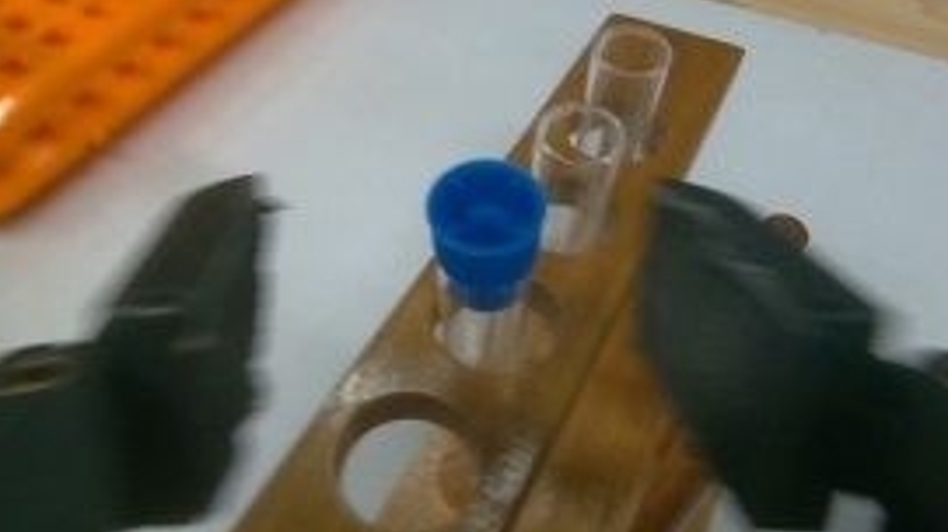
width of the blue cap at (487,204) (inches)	0.6
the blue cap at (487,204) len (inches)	0.8
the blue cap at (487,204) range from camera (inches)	4.2
